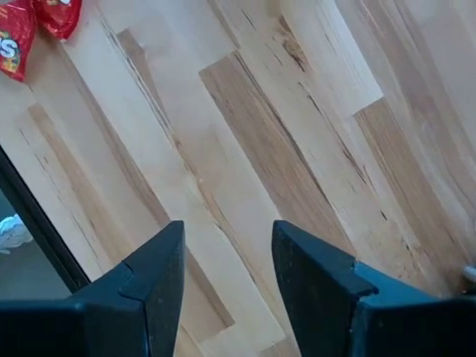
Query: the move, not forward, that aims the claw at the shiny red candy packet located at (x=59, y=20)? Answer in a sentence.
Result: For a straight-on approach to the shiny red candy packet located at (x=59, y=20), shift the end effector 13.1 cm left and 8.6 cm up.
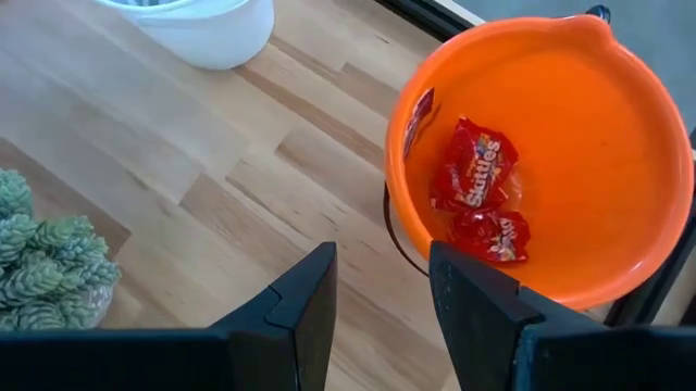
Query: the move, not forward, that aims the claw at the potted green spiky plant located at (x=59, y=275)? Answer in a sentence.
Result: For a straight-on approach to the potted green spiky plant located at (x=59, y=275), shift the end effector 19.9 cm left and 6.9 cm down.
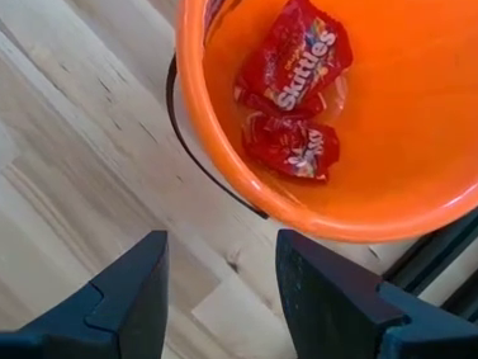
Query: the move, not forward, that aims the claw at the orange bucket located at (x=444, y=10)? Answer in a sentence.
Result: For a straight-on approach to the orange bucket located at (x=444, y=10), shift the end effector 12.4 cm right and 6.2 cm up.
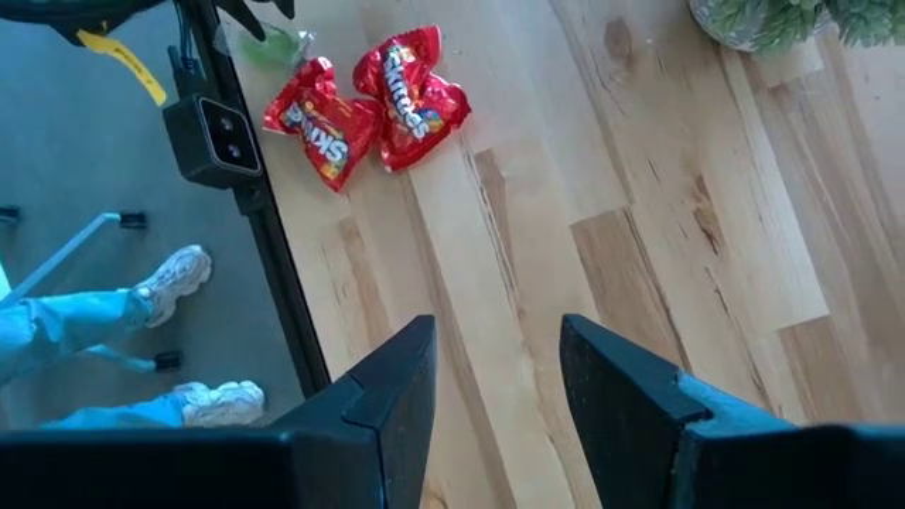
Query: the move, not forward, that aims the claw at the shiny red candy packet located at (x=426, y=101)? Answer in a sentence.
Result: For a straight-on approach to the shiny red candy packet located at (x=426, y=101), shift the end effector 3.4 cm left and 4.5 cm up.
